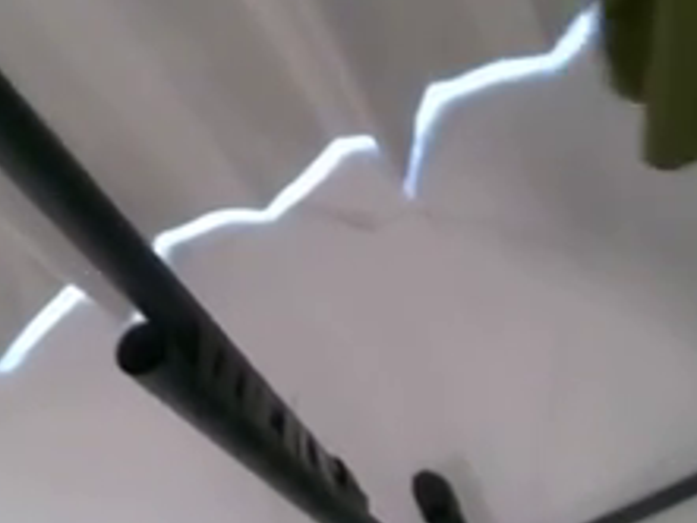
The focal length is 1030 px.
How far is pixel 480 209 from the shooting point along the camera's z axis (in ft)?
4.203

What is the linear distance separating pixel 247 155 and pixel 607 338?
48.9 cm

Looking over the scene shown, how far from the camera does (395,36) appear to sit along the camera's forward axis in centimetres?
125.1

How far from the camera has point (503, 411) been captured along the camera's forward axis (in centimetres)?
114.7

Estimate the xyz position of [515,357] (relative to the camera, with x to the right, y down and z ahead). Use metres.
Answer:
(0.183, 0.109, 1.171)

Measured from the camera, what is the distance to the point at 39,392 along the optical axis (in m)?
1.343

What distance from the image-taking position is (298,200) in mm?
1370

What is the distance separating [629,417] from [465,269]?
0.859ft

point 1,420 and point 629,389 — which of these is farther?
point 1,420

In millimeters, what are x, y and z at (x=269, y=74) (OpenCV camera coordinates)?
(-97, -222, 1229)

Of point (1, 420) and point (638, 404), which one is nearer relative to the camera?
point (638, 404)

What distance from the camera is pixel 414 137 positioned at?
4.420 feet

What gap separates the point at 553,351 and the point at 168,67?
0.533 metres

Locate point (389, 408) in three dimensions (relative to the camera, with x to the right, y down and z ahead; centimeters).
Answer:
(4.4, 16.9, 118.9)

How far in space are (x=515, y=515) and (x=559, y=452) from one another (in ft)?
0.269

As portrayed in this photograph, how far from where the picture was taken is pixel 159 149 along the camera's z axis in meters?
1.251

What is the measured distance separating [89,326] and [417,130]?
1.665 ft

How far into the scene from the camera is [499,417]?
114.4cm

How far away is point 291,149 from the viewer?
1.339 metres

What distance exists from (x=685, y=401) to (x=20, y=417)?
2.690 ft
